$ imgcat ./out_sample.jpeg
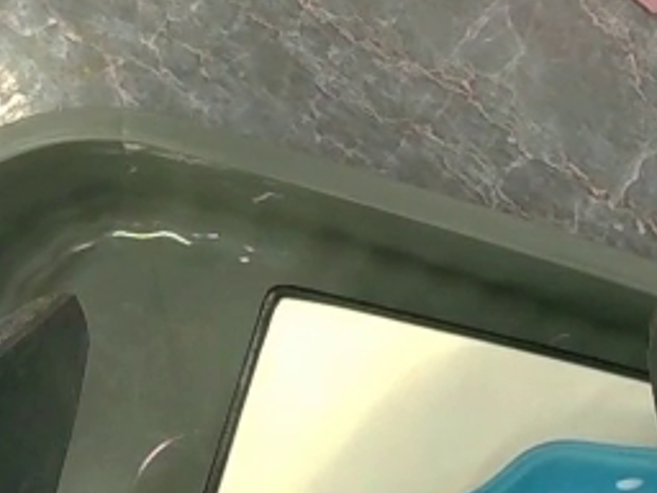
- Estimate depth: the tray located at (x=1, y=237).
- Estimated at 11.1 inches.
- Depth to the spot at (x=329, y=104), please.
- Around 12.4 inches.
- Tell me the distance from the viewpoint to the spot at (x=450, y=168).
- About 12.4 inches.
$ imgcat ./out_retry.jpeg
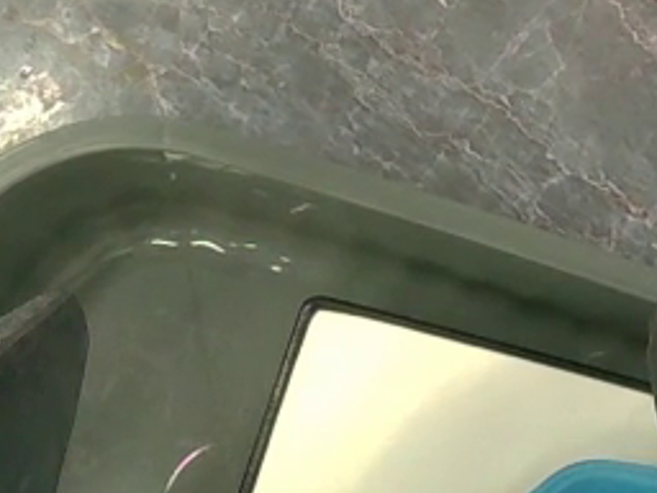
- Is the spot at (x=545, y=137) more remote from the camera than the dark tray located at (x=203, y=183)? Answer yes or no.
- yes
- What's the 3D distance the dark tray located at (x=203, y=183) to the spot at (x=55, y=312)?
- Just about 5.1 inches.
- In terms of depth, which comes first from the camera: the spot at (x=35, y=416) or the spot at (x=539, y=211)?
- Should be the spot at (x=35, y=416).
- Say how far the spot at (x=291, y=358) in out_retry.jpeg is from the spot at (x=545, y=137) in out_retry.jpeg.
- That's roughly 4.5 inches.
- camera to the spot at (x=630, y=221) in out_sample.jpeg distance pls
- 12.5 inches from the camera.
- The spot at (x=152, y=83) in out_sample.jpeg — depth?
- Its depth is about 12.3 inches.
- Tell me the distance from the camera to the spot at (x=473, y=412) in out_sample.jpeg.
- 10.8 inches from the camera.
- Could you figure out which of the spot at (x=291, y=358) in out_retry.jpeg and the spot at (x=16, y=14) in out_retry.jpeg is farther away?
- Probably the spot at (x=16, y=14) in out_retry.jpeg.
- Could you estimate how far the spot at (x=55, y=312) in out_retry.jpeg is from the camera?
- 5.6 inches, roughly.
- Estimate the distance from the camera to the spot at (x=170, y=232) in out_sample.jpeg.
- 12.0 inches.
